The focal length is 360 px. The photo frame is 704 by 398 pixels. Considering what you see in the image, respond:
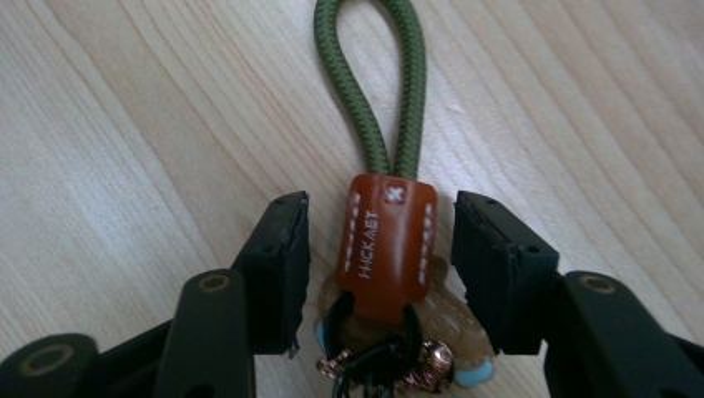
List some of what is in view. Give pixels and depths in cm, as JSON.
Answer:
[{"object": "keychain", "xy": [382, 249], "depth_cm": 9.6}]

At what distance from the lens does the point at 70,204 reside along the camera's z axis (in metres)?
0.11

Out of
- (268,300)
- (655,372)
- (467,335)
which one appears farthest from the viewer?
(467,335)

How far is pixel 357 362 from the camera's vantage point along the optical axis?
3.33 inches

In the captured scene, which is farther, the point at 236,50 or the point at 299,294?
the point at 236,50

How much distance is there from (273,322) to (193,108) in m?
0.07

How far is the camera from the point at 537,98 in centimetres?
11.3

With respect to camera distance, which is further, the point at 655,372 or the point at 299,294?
the point at 299,294

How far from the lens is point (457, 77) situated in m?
0.11

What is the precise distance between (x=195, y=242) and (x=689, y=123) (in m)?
0.16

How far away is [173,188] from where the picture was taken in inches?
4.41

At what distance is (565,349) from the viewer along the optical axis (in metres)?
0.06

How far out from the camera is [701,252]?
0.371ft

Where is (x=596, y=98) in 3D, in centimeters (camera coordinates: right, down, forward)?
(7.7, -3.2, 11.3)

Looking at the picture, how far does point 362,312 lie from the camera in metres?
0.10

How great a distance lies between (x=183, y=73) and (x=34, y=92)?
0.05m

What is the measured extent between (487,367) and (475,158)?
0.208ft

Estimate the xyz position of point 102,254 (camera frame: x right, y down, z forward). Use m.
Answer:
(-0.078, 0.018, 0.112)
